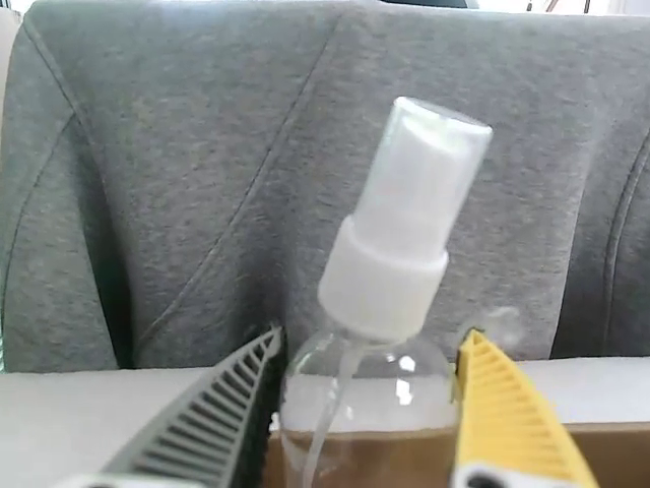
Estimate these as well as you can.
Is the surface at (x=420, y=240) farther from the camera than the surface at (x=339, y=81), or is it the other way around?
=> surface at (x=339, y=81)
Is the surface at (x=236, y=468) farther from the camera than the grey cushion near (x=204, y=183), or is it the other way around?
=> grey cushion near (x=204, y=183)
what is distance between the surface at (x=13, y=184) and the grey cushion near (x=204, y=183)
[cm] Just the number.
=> 11.2
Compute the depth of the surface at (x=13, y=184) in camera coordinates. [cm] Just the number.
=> 27.6
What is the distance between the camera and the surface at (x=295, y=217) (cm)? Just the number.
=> 29.4
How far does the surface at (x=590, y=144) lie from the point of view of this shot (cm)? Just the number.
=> 27.4
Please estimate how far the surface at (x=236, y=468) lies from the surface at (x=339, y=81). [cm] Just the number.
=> 20.7
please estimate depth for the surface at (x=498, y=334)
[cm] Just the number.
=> 31.4
